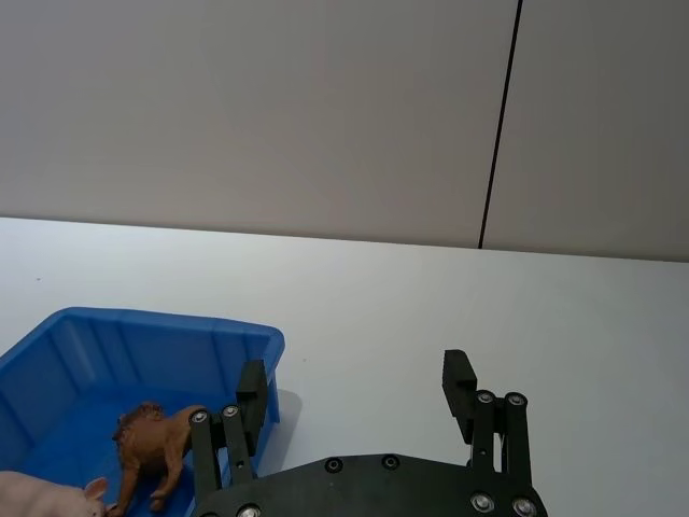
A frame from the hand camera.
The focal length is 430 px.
(1) am i right that point [575, 25] is further from camera than point [108, 94]
Write 1 for yes and 0 for no.
Solution: 0
(2) is the camera less than 0.5 metres away from point [507, 362]
Write 1 for yes and 0 for no.
Solution: 1
(3) what depth is point [390, 472] at
(Unit: m) Just the number.
Solution: 0.113
(4) What's the distance to point [620, 128] from the camera position? (Unit: m) Just the number.
Solution: 0.430
(5) the depth at point [249, 133]? (Unit: m) Just the number.
Solution: 0.501
(6) Is point [156, 126] less than 0.96 metres from the camera? Write 1 for yes and 0 for no.
Solution: 1
